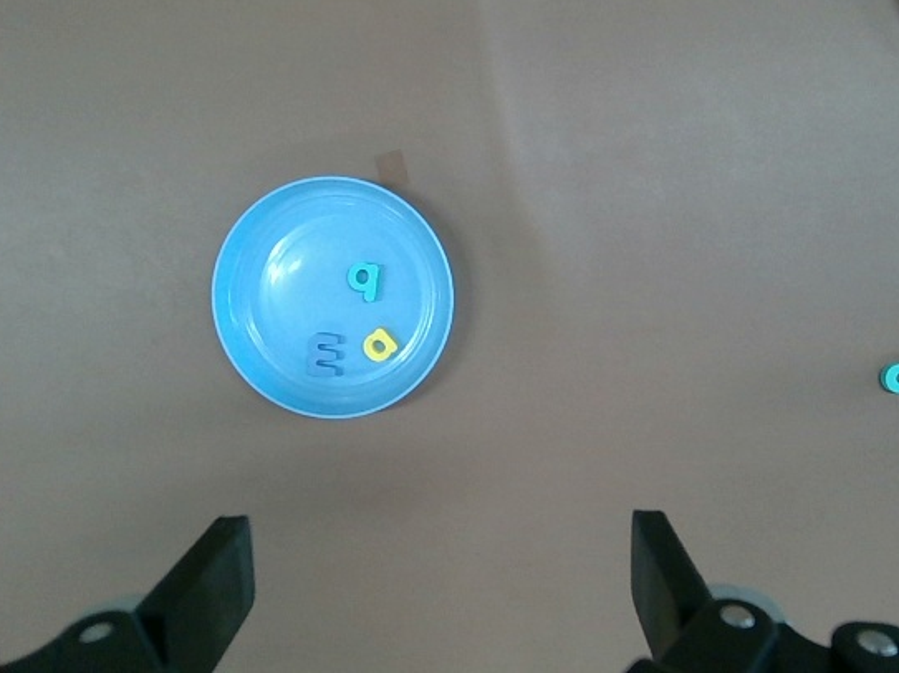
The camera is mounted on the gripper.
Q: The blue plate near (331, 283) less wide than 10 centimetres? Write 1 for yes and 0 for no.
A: 0
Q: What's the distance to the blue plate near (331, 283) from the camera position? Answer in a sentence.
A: It's 54.0 centimetres away.
